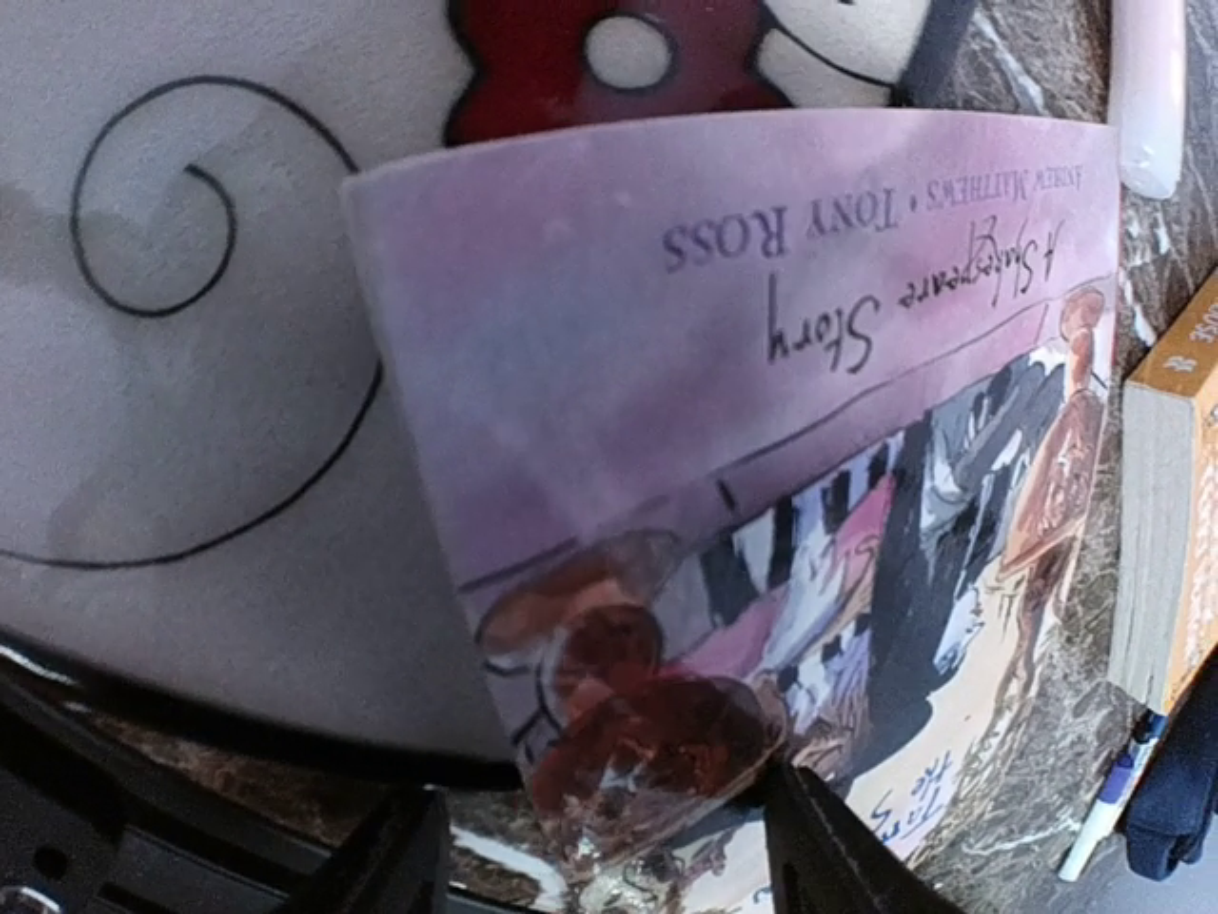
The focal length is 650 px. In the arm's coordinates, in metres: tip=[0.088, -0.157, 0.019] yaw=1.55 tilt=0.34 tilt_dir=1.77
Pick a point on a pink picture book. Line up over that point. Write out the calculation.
Pink picture book: pixel (764, 362)
Spot straight below the gripper: (608, 806)
Gap right in the image ≈ 0.014 m
Gap up in the image ≈ 0.070 m
Image right, in the arm's axes = (cos(yaw), sin(yaw)) = (cos(1.55), sin(1.55)) = (0.021, 1.000)
Image up, in the arm's axes = (-sin(yaw), cos(yaw)) = (-1.000, 0.021)
Move = gap right × image right + gap up × image up = 0.014 × (0.021, 1.000) + 0.070 × (-1.000, 0.021) = (-0.070, 0.015) m
New position = tip + move = (0.088, -0.157) + (-0.070, 0.015) = (0.018, -0.142) m
Distance to move = √((-0.070)² + 0.015²) = 0.072 m
Lined up before the move (within 0.02 m)? 0.072 ≥ 0.02, so no
